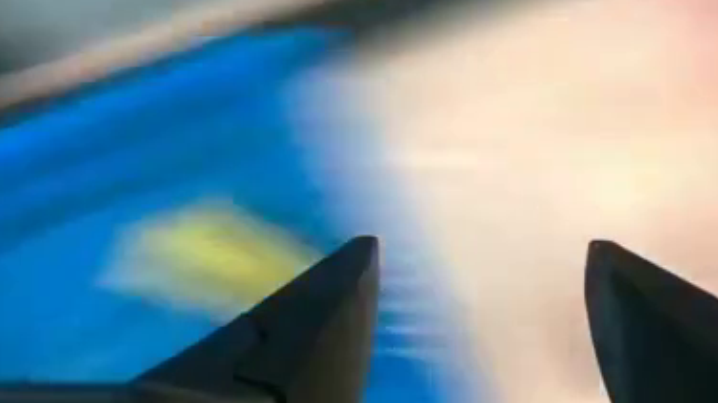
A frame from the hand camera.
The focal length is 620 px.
The estimated depth of point column 163, row 142 from the camera is 20.3 cm.
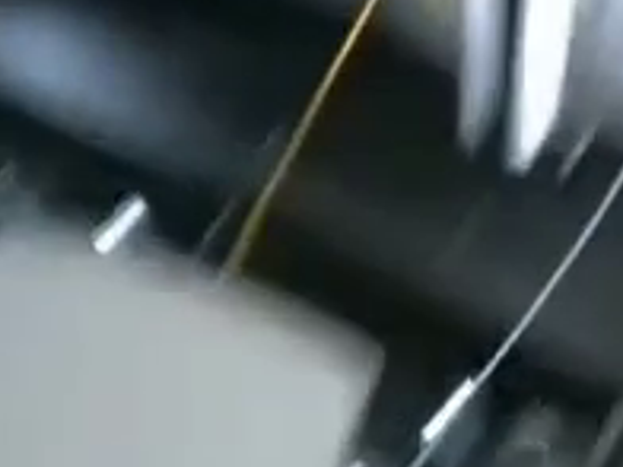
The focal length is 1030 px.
The estimated depth of point column 580, row 351 from the camera is 252.7 cm.
